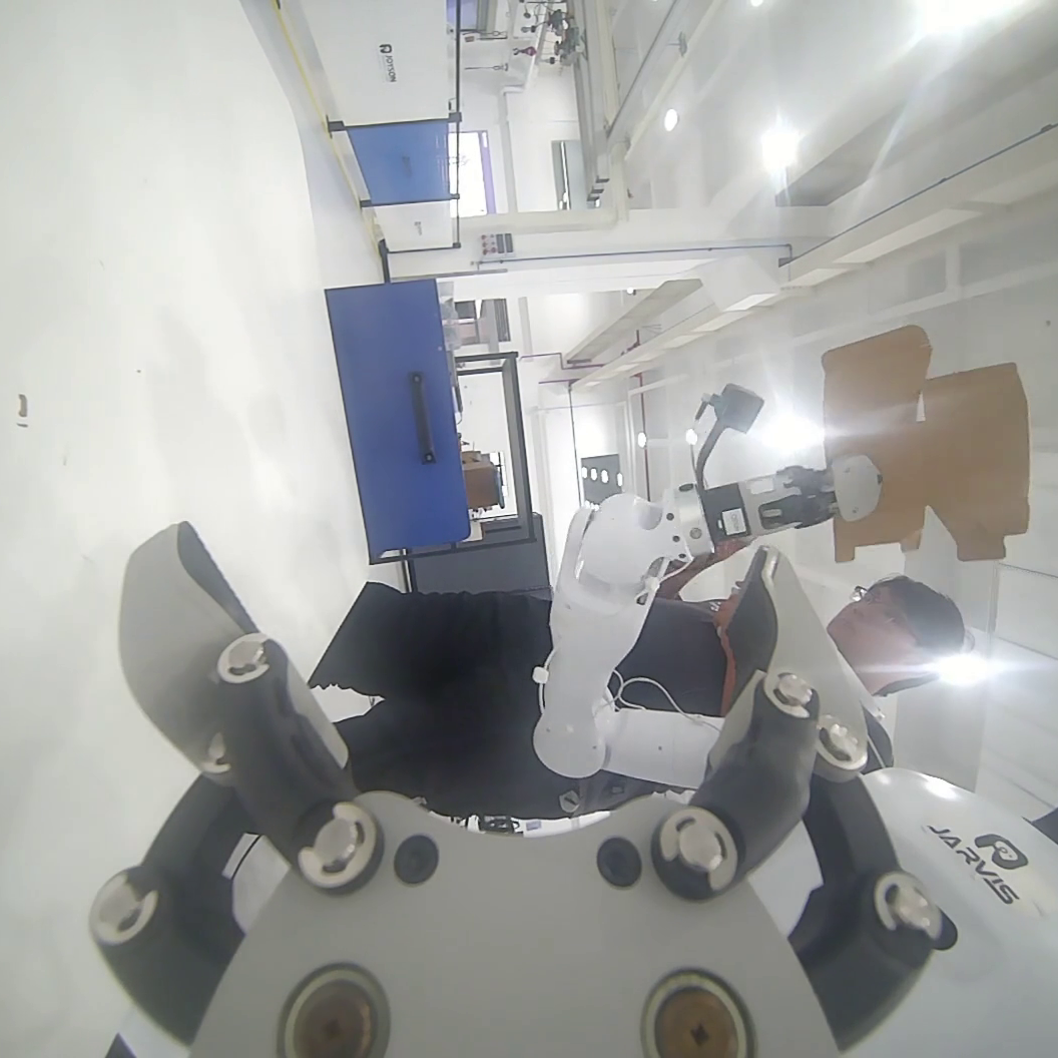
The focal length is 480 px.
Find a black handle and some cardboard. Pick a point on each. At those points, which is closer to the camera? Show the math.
Black handle: pixel (415, 376), depth ≈ 70.7 cm
Cardboard: pixel (959, 464), depth ≈ 38.5 cm
Compare the depths: 38.5 < 70.7
Answer: cardboard
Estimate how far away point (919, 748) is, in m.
4.316
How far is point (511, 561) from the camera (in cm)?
209.8
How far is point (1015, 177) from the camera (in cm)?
317.0
